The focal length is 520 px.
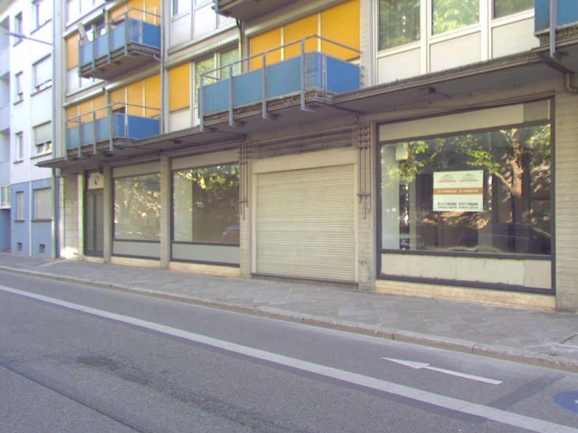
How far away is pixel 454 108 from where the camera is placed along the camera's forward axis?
8.99 meters

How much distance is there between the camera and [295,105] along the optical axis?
997 centimetres

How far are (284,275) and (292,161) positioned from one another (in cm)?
264

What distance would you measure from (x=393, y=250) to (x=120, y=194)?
1251 cm

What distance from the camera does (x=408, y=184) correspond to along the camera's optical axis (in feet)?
38.1

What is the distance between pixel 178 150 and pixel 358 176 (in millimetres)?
6758

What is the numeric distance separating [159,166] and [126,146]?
118 centimetres

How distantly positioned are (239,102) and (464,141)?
478 centimetres

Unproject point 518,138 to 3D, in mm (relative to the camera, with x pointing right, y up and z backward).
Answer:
(4318, 1418, -9343)

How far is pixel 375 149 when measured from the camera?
10345 millimetres

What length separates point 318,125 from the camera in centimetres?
1140

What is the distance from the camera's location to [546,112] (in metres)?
7.80

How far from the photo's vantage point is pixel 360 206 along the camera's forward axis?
34.4ft

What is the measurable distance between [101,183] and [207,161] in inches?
272

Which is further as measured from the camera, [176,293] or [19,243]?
[19,243]

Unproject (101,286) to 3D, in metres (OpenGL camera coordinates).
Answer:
(-4.70, -1.72, -13.90)

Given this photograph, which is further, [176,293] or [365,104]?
[176,293]

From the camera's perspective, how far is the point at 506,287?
27.2ft

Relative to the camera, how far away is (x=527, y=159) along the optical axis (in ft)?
49.7

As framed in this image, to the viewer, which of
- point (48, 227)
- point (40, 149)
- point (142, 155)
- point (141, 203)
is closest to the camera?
point (142, 155)

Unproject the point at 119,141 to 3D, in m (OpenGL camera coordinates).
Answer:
(-4.82, 2.11, -15.66)

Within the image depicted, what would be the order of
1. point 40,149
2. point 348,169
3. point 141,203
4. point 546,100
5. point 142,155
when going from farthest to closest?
point 40,149, point 141,203, point 142,155, point 348,169, point 546,100

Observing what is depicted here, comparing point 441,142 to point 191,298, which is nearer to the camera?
point 441,142
